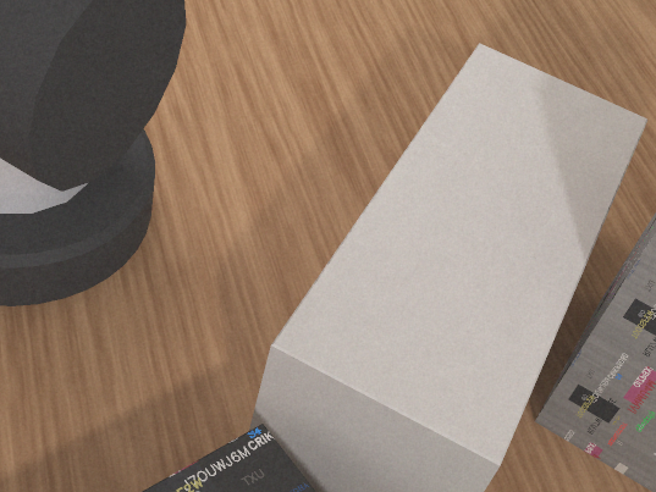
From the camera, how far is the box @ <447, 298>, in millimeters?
about 412 mm
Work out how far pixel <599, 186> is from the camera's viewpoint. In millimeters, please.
about 475 mm
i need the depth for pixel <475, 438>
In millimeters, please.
about 371 mm
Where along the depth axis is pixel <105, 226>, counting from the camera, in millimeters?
about 463 mm
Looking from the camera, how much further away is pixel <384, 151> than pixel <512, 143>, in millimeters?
about 101 mm
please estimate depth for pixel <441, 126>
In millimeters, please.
about 481 mm
